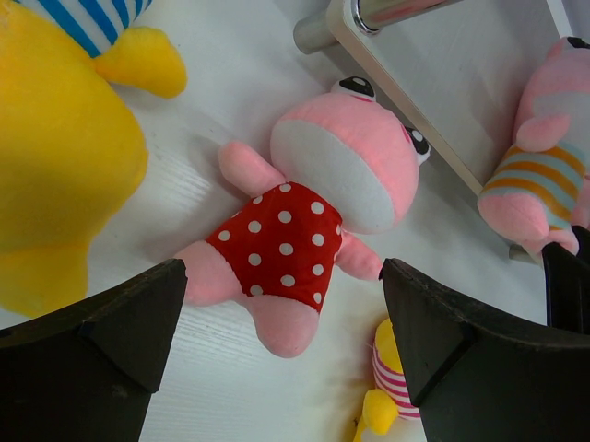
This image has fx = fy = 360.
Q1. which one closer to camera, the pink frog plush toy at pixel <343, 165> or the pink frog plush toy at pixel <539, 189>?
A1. the pink frog plush toy at pixel <343, 165>

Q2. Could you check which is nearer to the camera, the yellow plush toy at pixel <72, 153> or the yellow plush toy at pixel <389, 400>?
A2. the yellow plush toy at pixel <72, 153>

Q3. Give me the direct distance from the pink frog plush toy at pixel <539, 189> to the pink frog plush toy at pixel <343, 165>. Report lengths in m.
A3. 0.181 meters

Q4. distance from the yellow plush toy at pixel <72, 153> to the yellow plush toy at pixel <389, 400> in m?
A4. 0.325 meters

